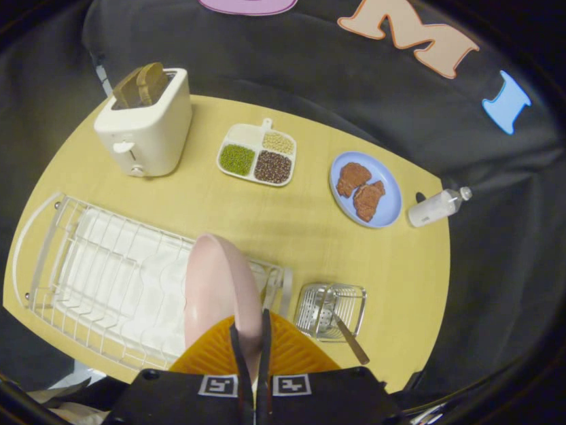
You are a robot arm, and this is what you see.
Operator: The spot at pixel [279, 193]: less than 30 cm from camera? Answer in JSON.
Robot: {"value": false}
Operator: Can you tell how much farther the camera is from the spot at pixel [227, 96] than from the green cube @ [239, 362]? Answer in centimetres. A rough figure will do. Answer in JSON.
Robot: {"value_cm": null}
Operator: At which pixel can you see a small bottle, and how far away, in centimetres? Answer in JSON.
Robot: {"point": [437, 207], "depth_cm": 42}
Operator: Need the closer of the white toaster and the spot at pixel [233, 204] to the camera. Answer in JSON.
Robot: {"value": "white toaster"}
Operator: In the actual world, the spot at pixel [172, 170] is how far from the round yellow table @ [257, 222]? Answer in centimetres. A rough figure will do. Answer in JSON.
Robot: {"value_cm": 21}
